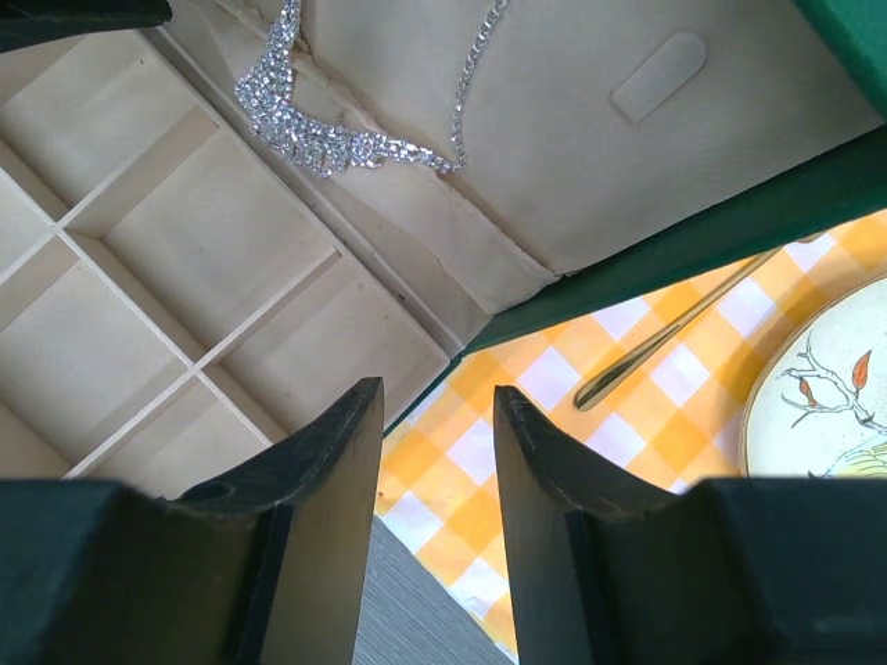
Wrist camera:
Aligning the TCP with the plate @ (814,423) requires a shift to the right.
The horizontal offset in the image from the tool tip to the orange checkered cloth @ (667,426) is 122 mm right.
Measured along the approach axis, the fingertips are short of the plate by 69 mm.
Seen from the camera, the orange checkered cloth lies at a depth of 291 mm.
